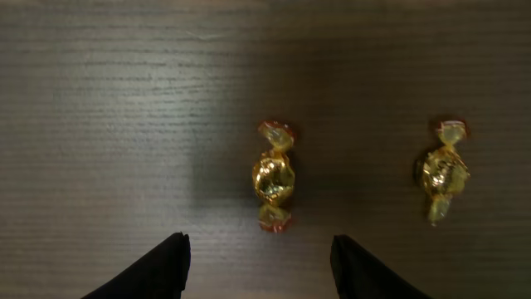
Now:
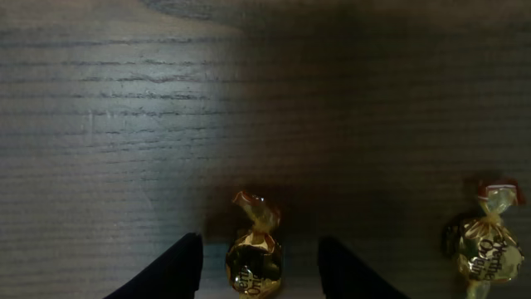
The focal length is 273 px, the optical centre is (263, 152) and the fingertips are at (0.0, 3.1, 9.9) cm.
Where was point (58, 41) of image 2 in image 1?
[137, 11]
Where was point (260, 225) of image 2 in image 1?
[278, 146]
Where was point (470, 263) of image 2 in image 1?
[431, 179]
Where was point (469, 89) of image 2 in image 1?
[432, 51]
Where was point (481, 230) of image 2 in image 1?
[439, 155]
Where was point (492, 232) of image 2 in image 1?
[447, 156]
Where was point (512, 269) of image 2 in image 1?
[460, 182]
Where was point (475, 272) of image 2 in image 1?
[435, 186]
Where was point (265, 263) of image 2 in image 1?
[282, 174]
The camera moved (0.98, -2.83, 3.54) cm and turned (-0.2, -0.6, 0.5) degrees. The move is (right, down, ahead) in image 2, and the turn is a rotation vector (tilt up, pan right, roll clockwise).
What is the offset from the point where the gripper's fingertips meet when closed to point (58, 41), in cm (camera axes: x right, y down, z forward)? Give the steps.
In image 1: (137, 11)
Lens distortion: small
With the camera's turn undone = (137, 11) rotated by (0.2, 0.6, -0.5) degrees = (139, 12)
Disparity in x = 139 - 58 = 81 px
Pixels from centre = 139 - 263 = -124 px
Depth = (focal length · move right - pixels from centre · move ahead) / disparity = (273 · 0.98 - (-124) · 3.54) / 81 = (267.54 - (-438.96)) / 81 = 706.5 / 81 = 8.7 cm
Right of the camera ≈ -6.7 cm
Down from the camera ≈ -3.6 cm
Offset = (right, down, depth) - fingertips = (-6.7, -3.6, 8.7) - (0.0, 3.1, 9.9) = (-6.7, -6.7, -1.2) cm
Between the fingers? no
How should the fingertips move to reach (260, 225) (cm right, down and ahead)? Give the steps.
In image 1: (278, 146)
Lens distortion: small
With the camera's turn undone = (278, 146) rotated by (0.2, 0.6, -0.5) degrees = (281, 145)
Disparity in y = 145 - 225 = -80 px
Pixels from centre = 145 - 152 = -7 px
Depth = (focal length · move down - pixels from centre · move ahead) / disparity = (273 · (-2.83) - (-7) · 3.54) / (-80) = (-772.59 - (-24.78)) / (-80) = -747.81 / (-80) = 9.3 cm
Right of the camera = (x - centre x) · depth / focal length = (260 - 263) · 9.3 / 273 = -0.1 cm
Down from the camera = (y - centre y) · depth / focal length = (225 - 152) · 9.3 / 273 = 2.5 cm
Offset = (right, down, depth) - fingertips = (-0.1, 2.5, 9.3) - (0.0, 3.1, 9.9) = (-0.1, -0.6, -0.6) cm
Between the fingers? yes
